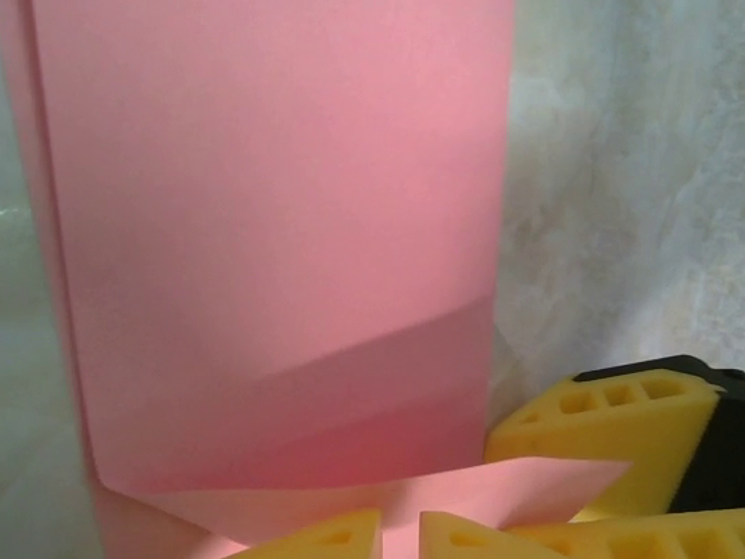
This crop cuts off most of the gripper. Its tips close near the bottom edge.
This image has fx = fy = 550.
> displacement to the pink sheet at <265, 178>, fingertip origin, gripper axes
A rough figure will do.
The fingertips will meet the pink sheet at <265, 178> after a gripper-frame move of 2 centimetres to the left, 6 centimetres up and 2 centimetres forward.
